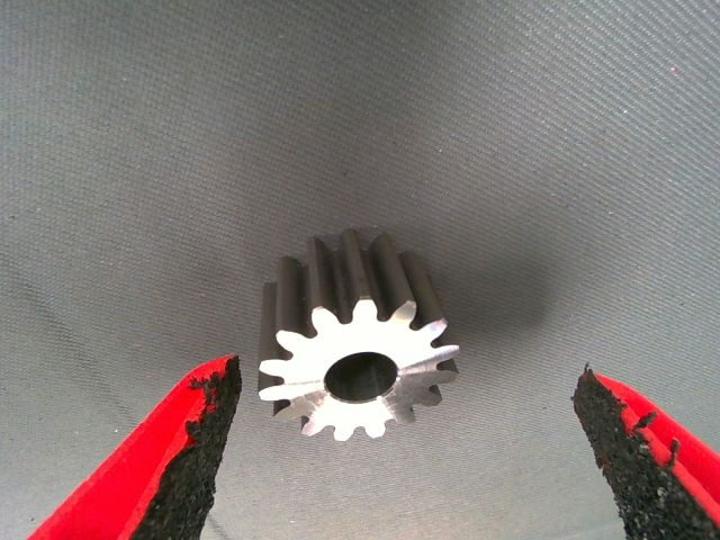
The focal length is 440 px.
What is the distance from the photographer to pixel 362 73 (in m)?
0.081

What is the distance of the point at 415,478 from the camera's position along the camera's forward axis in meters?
0.168

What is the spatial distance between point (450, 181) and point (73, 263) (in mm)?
83

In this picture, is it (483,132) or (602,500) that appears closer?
(483,132)

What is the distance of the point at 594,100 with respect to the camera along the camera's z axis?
9.1 cm

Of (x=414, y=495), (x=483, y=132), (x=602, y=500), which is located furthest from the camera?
(x=602, y=500)

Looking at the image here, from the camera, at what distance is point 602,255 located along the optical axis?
116mm

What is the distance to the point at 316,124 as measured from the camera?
0.277 ft

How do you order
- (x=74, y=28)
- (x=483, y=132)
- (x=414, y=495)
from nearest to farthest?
1. (x=74, y=28)
2. (x=483, y=132)
3. (x=414, y=495)

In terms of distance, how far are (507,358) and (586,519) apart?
0.461 ft

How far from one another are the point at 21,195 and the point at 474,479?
17.2cm

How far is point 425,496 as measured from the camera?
0.580 feet

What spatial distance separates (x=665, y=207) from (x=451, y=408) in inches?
3.36

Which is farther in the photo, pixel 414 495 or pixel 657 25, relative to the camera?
pixel 414 495

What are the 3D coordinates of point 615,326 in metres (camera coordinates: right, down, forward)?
(0.076, 0.016, 0.134)

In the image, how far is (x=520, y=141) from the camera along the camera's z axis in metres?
0.093

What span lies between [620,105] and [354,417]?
88mm

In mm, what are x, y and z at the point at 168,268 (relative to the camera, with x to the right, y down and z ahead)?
(-45, -2, 98)

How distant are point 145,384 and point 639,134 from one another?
0.447 ft

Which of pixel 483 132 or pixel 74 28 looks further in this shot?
pixel 483 132

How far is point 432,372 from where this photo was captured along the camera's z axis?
0.304ft

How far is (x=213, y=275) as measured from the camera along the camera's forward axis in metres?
0.101

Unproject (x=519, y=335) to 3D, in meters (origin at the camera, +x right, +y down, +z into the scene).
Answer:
(0.045, 0.018, 0.129)
